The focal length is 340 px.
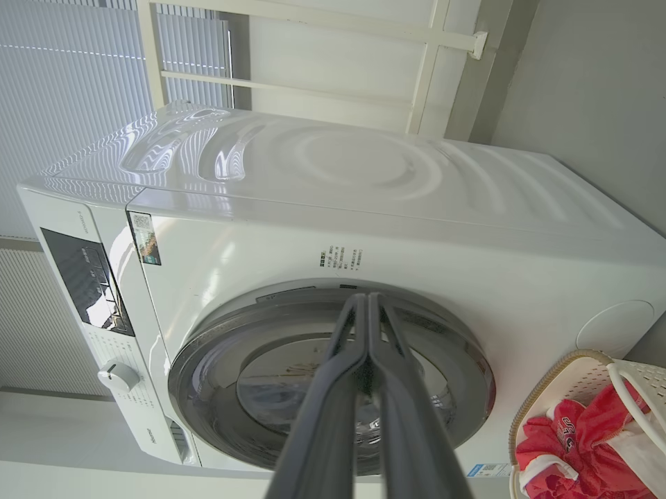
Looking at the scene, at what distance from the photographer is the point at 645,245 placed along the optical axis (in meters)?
0.422

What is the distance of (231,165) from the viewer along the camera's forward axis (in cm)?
52.4

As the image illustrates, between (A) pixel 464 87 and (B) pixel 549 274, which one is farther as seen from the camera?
(A) pixel 464 87

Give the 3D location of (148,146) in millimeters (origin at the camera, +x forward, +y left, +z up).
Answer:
(556, 286, 159)

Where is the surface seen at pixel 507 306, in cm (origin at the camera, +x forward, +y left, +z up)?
(44.0, -23.3, -7.6)

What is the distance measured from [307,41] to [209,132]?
827mm

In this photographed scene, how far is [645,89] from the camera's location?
1.834ft

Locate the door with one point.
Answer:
[461, 347]

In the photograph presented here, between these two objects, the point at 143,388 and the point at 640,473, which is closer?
the point at 640,473

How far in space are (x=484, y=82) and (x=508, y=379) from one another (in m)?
0.947

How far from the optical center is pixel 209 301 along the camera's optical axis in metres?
0.457

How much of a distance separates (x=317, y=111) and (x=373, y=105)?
0.220m

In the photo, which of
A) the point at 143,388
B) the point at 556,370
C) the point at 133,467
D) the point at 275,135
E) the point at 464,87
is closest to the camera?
the point at 556,370

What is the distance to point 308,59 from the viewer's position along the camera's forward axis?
1.301 m

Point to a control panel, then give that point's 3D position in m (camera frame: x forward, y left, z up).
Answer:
(87, 277), at (0.462, 0.324, -0.037)

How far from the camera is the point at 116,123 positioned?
145.6 centimetres

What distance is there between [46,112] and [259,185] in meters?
1.537

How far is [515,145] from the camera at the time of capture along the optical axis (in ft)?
3.233

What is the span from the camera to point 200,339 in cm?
44.0
